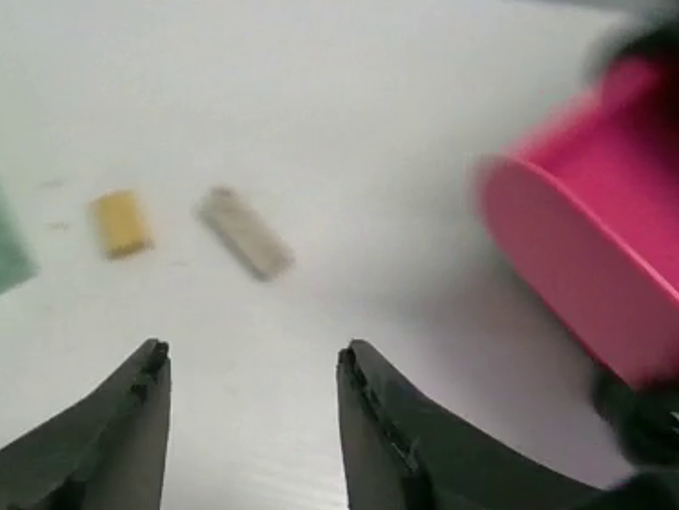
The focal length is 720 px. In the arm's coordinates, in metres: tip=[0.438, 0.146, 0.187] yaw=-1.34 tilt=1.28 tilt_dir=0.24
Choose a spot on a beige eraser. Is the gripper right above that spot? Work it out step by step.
Beige eraser: pixel (249, 233)
Spot straight below the gripper: (271, 480)
Error right in the image ≈ -0.009 m
Error up in the image ≈ 0.123 m
Image right, in the arm's axes = (cos(yaw), sin(yaw)) = (cos(-1.34), sin(-1.34)) = (0.229, -0.973)
Image up, in the arm's axes = (-sin(yaw), cos(yaw)) = (0.973, 0.229)
Move = error right × image right + error up × image up = -0.009 × (0.229, -0.973) + 0.123 × (0.973, 0.229) = (0.118, 0.037) m
Target = tip + move = (0.438, 0.146) + (0.118, 0.037) = (0.556, 0.183) m
Length of the move = √(0.118² + 0.037²) = 0.124 m
Lined up (within 0.02 m)? 0.124 ≥ 0.02, so no
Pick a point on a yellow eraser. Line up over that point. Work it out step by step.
Yellow eraser: pixel (120, 224)
Spot straight below the gripper: (271, 480)
Error right in the image ≈ -0.077 m
Error up in the image ≈ 0.130 m
Image right, in the arm's axes = (cos(yaw), sin(yaw)) = (cos(-1.34), sin(-1.34)) = (0.229, -0.973)
Image up, in the arm's axes = (-sin(yaw), cos(yaw)) = (0.973, 0.229)
Move = error right × image right + error up × image up = -0.077 × (0.229, -0.973) + 0.130 × (0.973, 0.229) = (0.109, 0.105) m
Target = tip + move = (0.438, 0.146) + (0.109, 0.105) = (0.547, 0.251) m
Length of the move = √(0.109² + 0.105²) = 0.151 m
Lined up before the move (within 0.02 m)? 0.151 ≥ 0.02, so no
